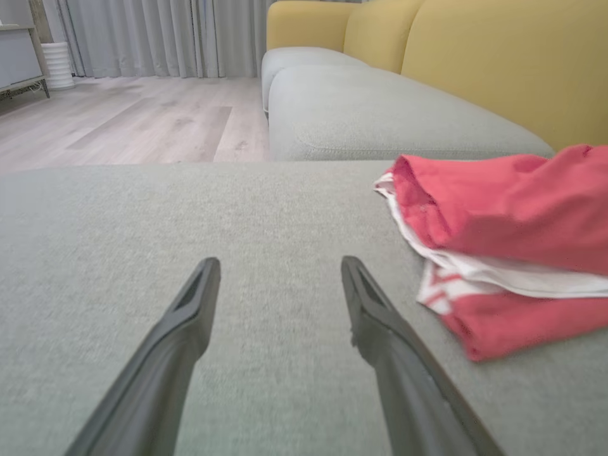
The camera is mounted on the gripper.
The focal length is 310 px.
Operator: Not the pixel distance, the real one: how far is the spot at pixel 245,267 from the spot at pixel 199,376?
[A] 0.077 m [B] 0.130 m
Robot: A
Operator: What's the depth to the spot at pixel 453,322?
[A] 0.170 m [B] 0.246 m
Robot: A
Operator: Is it the case that the spot at pixel 487,25 lies farther from the camera than the spot at pixel 503,348?
[A] Yes [B] No
Robot: A
Operator: Say the depth of the spot at pixel 292,91.
[A] 0.948 m [B] 1.797 m
Robot: A
Operator: In this picture, how far from the camera is the spot at pixel 528,81?
[A] 0.778 m [B] 1.155 m
Robot: A
Operator: Could you check which is nearer to the camera, the spot at pixel 199,376 or the spot at pixel 245,267?
[A] the spot at pixel 199,376 [B] the spot at pixel 245,267
Robot: A
Operator: How far are the spot at pixel 487,25 and the spot at pixel 292,91 from each other?
[A] 0.311 m [B] 0.594 m [C] 0.162 m
Robot: B
Operator: Estimate, in the real 3D scene, the distance from the spot at pixel 503,348 to the spot at pixel 453,322.
[A] 0.026 m [B] 0.014 m
Robot: A
